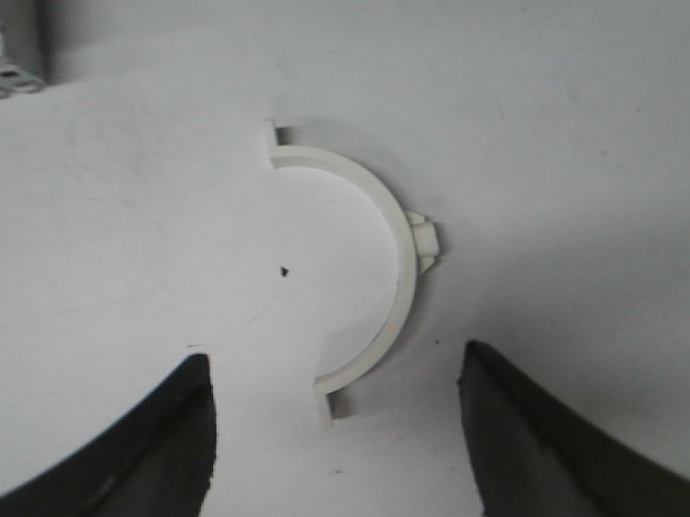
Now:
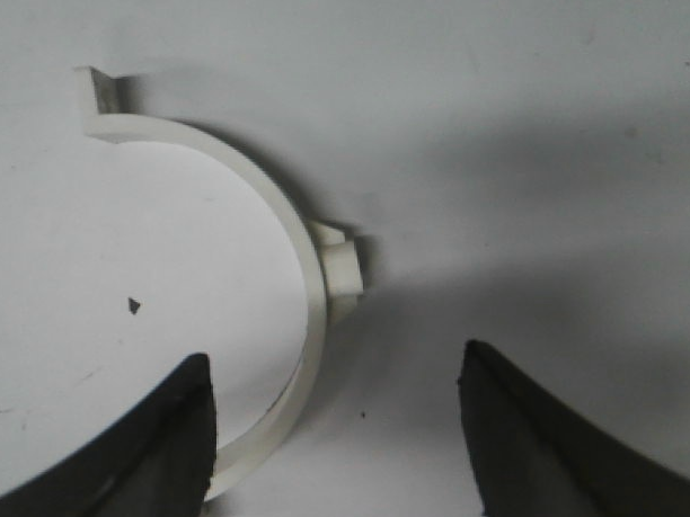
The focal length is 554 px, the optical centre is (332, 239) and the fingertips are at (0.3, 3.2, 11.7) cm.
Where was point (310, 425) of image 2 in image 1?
[401, 350]
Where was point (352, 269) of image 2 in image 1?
[432, 238]
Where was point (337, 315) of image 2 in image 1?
[423, 267]
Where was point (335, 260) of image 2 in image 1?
[421, 233]
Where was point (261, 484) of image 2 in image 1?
[369, 392]
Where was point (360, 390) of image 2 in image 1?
[435, 324]
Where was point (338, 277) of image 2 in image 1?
[423, 243]
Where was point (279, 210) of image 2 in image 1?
[384, 204]
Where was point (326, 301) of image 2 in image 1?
[416, 258]
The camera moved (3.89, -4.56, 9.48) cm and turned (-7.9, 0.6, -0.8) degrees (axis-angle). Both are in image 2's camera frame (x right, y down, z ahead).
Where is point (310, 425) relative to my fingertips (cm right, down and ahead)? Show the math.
In image 1: (401, 350)
Lens distortion: small
With the camera's turn undone = (401, 350) rotated by (7.9, -0.6, 0.8) degrees = (393, 273)
Shift in y = 273 - 425 = -152 px
Pixels from centre = 273 - 239 = 34 px
Depth = (focal length × move down - pixels from centre × move ahead) / shift = (554 × (-4.56) - 34 × 9.48) / (-152) = (-2526.24 - 322.32) / (-152) = -2848.56 / (-152) = 18.7 cm
Right of the camera = (x - centre x) × depth / focal length = (310 - 332) × 18.7 / 554 = -0.7 cm
Down from the camera = (y - centre y) × depth / focal length = (425 - 239) × 18.7 / 554 = 6.3 cm
From the fingertips = (right, down, depth) - fingertips = (-0.7, 6.3, 18.7) - (0.3, 3.2, 11.7) = (-1.0, 3.1, 7.0) cm
If I closed now, would that point be between the fingertips? no
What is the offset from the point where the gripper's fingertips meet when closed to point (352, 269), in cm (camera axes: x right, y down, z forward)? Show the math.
In image 1: (432, 238)
Lens distortion: small
With the camera's turn undone = (432, 238) rotated by (7.9, -0.6, 0.8) degrees = (427, 163)
Shift in y = 163 - 269 = -106 px
Pixels from centre = 163 - 239 = -76 px
Depth = (focal length × move down - pixels from centre × move ahead) / shift = (554 × (-4.56) - (-76) × 9.48) / (-106) = (-2526.24 - (-720.48)) / (-106) = -1805.76 / (-106) = 17.0 cm
Right of the camera = (x - centre x) × depth / focal length = (352 - 332) × 17.0 / 554 = 0.6 cm
Down from the camera = (y - centre y) × depth / focal length = (269 - 239) × 17.0 / 554 = 0.9 cm
From the fingertips = (right, down, depth) - fingertips = (0.6, 0.9, 17.0) - (0.3, 3.2, 11.7) = (0.3, -2.3, 5.3) cm
If I closed now, would that point be between the fingertips? no
